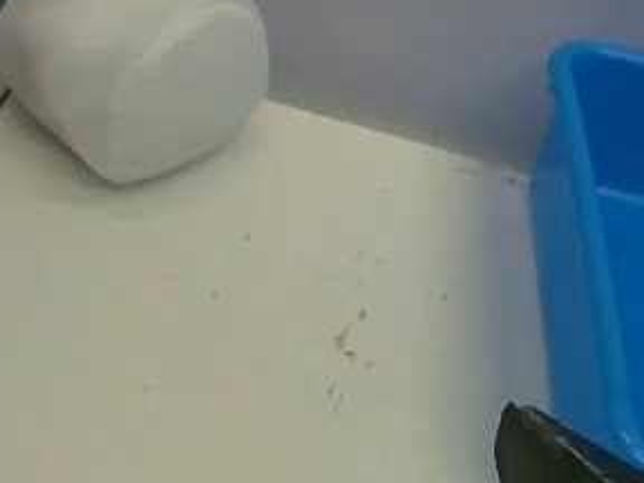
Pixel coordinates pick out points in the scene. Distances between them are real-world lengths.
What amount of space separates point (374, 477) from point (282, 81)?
1.278 feet

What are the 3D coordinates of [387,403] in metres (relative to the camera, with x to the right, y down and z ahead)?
(0.044, 0.109, 0.583)

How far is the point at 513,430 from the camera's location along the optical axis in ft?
0.464

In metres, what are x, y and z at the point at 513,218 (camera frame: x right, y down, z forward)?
(0.159, -0.019, 0.732)

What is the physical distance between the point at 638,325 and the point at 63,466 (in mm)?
442

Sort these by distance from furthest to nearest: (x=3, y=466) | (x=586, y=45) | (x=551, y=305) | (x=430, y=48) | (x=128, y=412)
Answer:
(x=430, y=48) > (x=586, y=45) > (x=551, y=305) > (x=128, y=412) > (x=3, y=466)

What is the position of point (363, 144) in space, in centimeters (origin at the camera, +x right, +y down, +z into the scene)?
(3.5, -8.2, 74.9)

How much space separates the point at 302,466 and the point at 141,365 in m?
0.122

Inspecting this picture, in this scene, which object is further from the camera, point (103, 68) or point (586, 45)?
point (586, 45)

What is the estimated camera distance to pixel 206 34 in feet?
1.928

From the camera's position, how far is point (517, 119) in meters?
0.779

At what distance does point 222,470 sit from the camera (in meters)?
0.524

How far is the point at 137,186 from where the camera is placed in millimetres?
661

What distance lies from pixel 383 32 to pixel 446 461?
1.195ft

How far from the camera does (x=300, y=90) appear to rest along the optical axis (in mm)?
793

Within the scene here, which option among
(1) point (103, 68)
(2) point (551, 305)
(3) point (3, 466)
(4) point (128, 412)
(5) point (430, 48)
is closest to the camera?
(3) point (3, 466)

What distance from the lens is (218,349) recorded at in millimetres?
580

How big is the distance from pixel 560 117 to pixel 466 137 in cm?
16.1

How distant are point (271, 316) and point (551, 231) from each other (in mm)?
218

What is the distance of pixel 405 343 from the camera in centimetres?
62.0

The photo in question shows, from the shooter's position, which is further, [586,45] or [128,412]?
[586,45]

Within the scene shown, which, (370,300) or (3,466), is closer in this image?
(3,466)

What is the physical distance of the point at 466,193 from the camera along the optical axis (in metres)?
0.739
